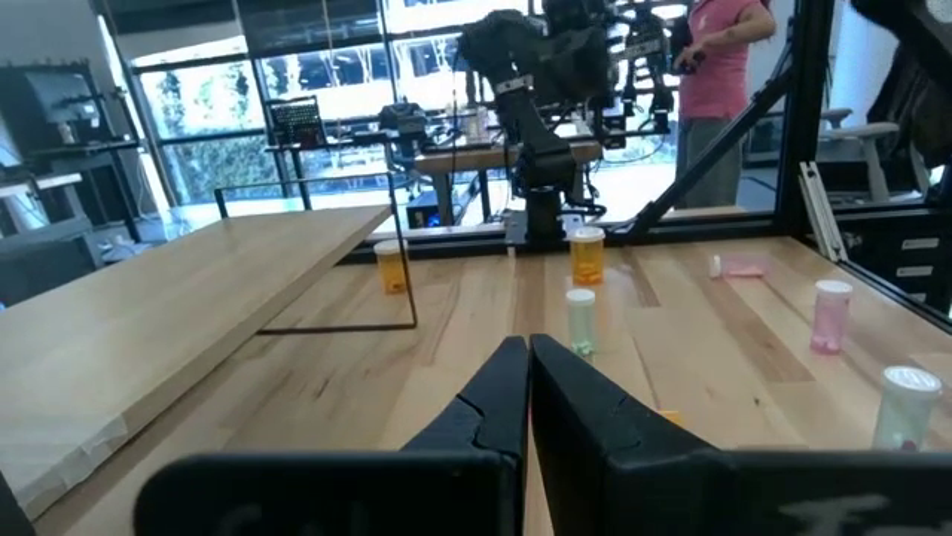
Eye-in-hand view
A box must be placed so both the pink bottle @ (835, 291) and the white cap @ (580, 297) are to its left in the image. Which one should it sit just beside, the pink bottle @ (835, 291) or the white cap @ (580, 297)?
the pink bottle
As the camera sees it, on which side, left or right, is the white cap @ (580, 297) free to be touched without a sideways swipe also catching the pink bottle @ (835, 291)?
left
